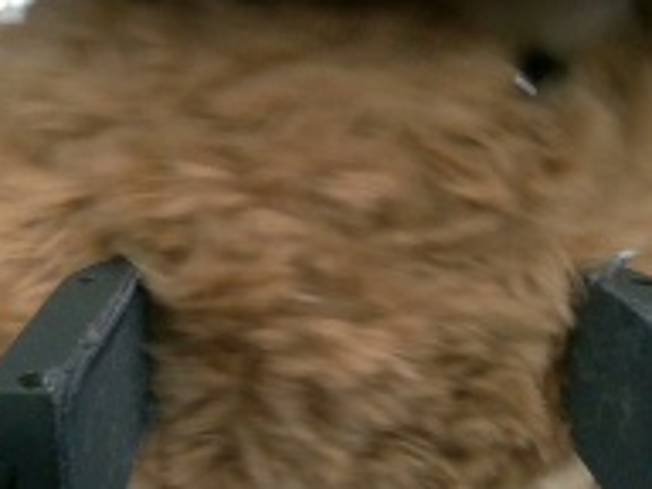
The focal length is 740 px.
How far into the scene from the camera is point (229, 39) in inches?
3.82

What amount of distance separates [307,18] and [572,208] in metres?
0.04

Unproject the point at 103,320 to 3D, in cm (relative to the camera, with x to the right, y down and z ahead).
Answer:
(-2.5, 0.9, 8.1)

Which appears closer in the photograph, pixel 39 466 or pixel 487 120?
pixel 39 466

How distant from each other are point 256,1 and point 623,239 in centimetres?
5.8

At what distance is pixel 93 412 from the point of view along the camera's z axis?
0.08 meters

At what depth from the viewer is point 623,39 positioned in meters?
0.11

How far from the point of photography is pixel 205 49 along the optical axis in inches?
3.83

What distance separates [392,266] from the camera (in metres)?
0.09

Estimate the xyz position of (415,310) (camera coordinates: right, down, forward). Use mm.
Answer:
(11, 8, 91)

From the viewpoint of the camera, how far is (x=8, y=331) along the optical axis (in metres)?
0.10

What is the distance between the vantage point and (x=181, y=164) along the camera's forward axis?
0.308ft

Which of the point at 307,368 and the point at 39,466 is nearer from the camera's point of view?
the point at 39,466

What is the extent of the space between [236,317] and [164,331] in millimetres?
11

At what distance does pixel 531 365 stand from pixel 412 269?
20 mm

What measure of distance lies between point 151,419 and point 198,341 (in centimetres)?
1.5

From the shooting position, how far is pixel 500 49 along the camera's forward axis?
9.6 cm

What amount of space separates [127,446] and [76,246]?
0.03m

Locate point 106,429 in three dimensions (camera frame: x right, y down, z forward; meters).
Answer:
(-0.024, 0.021, 0.080)

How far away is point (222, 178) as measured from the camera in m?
0.09

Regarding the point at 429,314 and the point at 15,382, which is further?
the point at 429,314
